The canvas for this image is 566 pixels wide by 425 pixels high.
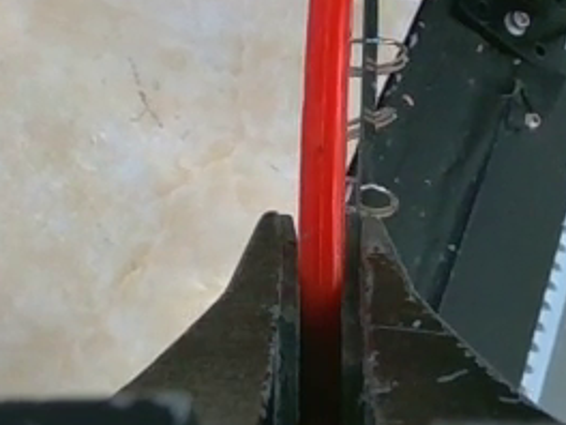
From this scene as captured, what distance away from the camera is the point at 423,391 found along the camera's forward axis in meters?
0.08

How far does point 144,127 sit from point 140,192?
0.03 metres

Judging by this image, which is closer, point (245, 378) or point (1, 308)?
point (245, 378)

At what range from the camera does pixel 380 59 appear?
44.3cm

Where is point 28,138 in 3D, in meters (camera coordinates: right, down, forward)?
(-0.097, -0.029, 0.358)

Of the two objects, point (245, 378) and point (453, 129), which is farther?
point (453, 129)

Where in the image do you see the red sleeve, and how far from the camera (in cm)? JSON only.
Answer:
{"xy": [324, 93], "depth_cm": 11.6}

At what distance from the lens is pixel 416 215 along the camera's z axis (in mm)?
431

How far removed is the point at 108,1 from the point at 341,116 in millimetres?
292

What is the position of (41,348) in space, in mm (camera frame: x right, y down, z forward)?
(-86, 48, 344)

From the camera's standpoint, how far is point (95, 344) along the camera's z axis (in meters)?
0.35

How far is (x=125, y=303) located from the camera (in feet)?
1.19

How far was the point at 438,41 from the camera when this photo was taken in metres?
0.46

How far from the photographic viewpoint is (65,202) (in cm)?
36.0

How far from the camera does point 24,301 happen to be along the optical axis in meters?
0.34

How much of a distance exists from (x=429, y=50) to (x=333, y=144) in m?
0.36

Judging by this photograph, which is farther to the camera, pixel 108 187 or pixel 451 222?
pixel 451 222

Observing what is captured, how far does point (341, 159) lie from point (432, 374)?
0.04 metres
